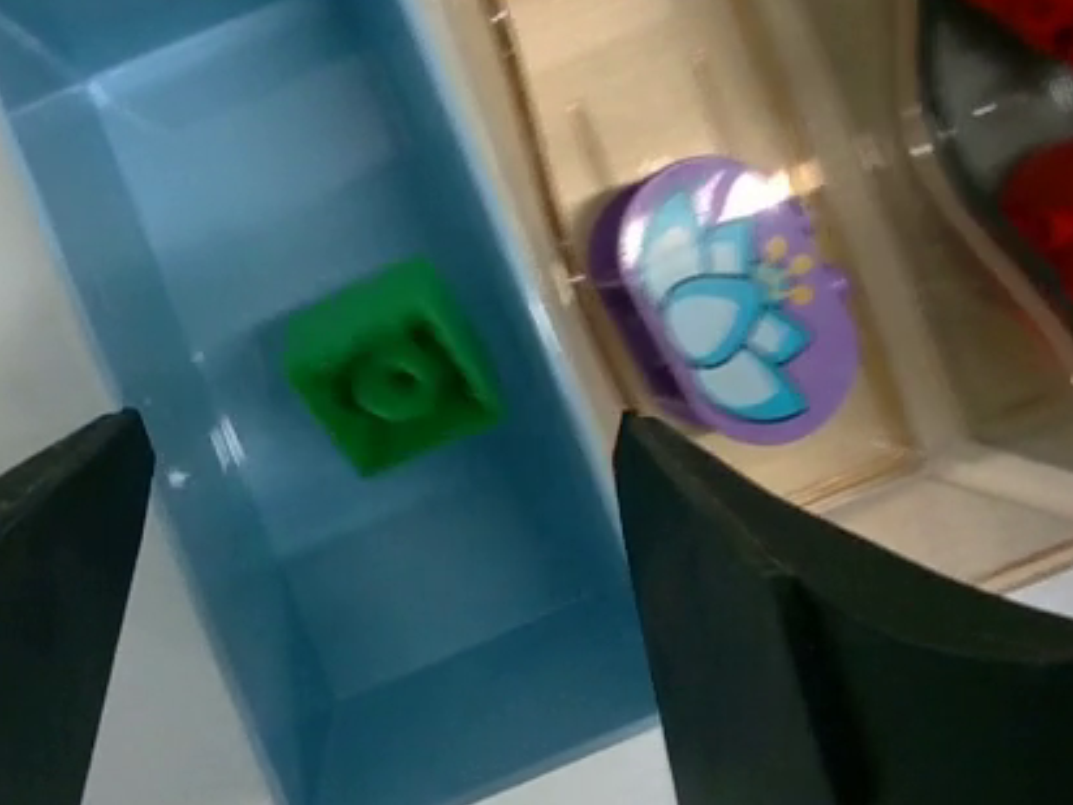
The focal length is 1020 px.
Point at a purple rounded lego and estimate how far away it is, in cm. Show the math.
Pixel: (722, 298)
Endpoints: (661, 173), (803, 434)
Apparent size = √((803 - 661)² + (434 - 173)²) = 297 px
Actual size ≈ 6.2 cm
Distance = focal length · actual size / apparent size = 1020 · 6.2 / 297 = 21.3 cm
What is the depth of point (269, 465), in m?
0.24
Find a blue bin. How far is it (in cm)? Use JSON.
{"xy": [201, 56], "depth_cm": 23.9}
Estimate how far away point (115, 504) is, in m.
0.14
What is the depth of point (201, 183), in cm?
24.0
